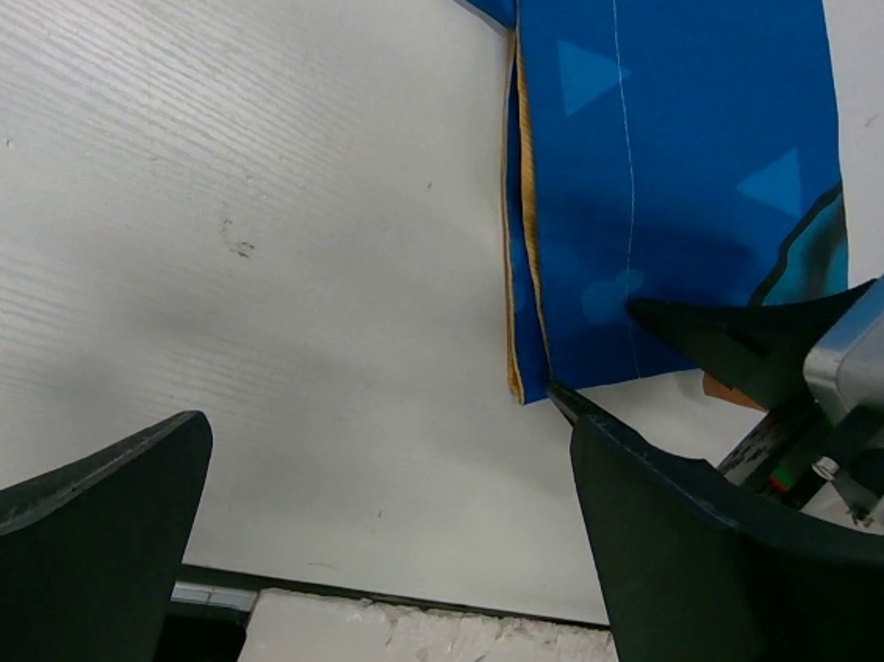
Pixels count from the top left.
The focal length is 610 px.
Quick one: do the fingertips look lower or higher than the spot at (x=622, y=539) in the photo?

Higher

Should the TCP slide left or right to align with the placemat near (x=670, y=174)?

Right

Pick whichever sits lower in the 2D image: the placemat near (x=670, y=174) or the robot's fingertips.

The robot's fingertips

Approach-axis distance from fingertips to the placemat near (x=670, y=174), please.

158 millimeters

